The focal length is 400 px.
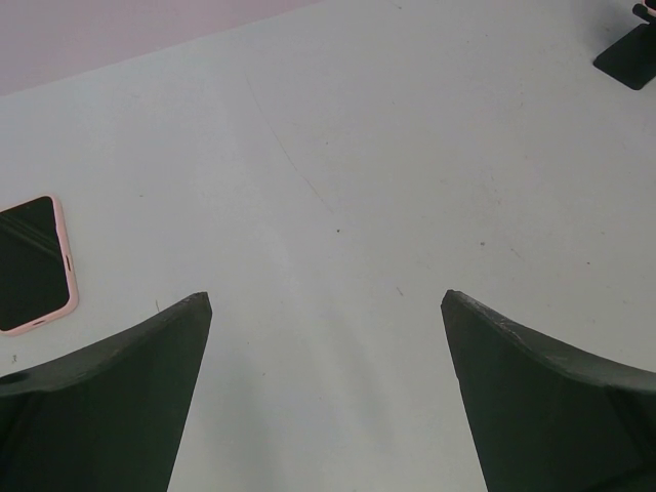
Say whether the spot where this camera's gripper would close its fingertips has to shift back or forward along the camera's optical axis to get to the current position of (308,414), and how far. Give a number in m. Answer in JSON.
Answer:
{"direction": "forward", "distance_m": 0.200}

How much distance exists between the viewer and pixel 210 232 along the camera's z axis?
0.431 m

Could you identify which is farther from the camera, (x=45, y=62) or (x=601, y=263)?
(x=45, y=62)

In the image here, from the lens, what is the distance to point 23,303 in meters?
0.388

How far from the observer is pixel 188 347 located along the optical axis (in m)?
0.128

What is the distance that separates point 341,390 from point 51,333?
283 millimetres

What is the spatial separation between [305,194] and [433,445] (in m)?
0.280

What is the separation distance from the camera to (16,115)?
20.08 inches

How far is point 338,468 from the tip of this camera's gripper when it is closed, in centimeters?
24.5

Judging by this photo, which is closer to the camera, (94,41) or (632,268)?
(632,268)

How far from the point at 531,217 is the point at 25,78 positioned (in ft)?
2.142

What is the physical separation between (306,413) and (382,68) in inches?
17.41

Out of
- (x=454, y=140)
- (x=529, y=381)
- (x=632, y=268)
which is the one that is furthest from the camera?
(x=454, y=140)

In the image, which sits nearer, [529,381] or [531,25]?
[529,381]

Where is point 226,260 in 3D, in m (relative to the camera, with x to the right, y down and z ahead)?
(-0.109, 0.012, 0.416)

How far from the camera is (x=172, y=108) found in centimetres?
51.2

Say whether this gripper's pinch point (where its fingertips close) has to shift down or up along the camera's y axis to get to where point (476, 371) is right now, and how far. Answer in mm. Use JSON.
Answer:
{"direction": "down", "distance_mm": 19}

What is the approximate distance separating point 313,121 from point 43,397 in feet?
1.551

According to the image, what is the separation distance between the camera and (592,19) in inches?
22.61

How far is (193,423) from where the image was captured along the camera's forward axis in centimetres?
34.7

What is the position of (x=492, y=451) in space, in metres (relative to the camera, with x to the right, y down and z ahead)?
(0.044, 0.055, 0.108)

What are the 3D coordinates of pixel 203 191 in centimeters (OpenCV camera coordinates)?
(-14.5, -6.6, 45.4)

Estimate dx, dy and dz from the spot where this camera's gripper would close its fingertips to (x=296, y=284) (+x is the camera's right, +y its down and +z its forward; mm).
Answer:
(-33, 18, 254)

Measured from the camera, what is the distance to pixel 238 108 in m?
0.511

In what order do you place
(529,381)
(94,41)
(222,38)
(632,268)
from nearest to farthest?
1. (529,381)
2. (632,268)
3. (94,41)
4. (222,38)

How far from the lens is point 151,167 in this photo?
469 mm

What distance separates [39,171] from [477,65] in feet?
1.867
